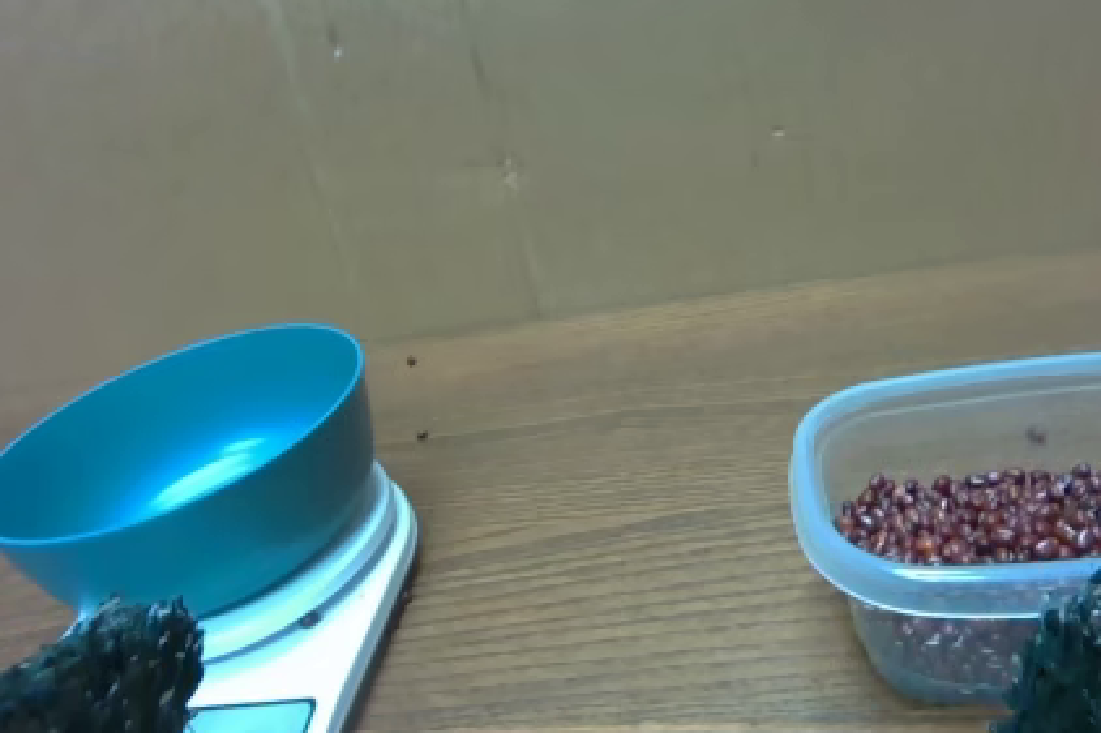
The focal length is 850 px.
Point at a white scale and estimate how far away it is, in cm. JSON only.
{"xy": [293, 645], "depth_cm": 34.1}
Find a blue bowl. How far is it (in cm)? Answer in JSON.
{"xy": [207, 418], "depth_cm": 44.2}
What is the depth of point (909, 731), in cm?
27.9
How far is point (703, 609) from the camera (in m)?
0.35
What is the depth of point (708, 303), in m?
0.61
